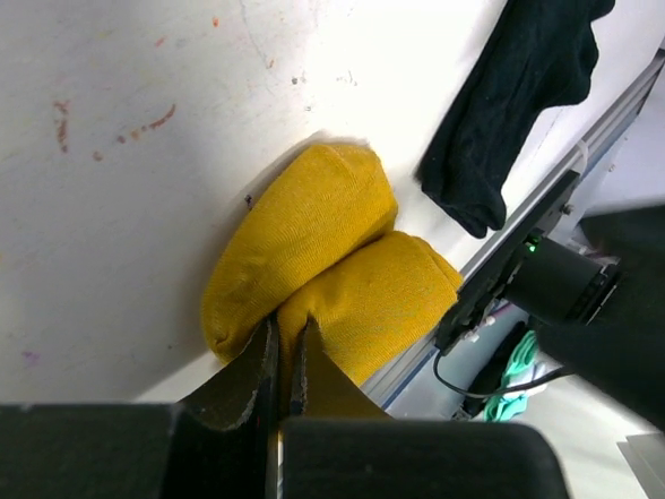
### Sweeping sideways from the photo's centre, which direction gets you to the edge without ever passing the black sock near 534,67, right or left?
left

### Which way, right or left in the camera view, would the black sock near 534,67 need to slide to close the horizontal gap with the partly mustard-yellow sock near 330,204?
left

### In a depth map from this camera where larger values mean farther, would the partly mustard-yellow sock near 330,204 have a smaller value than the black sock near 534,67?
yes

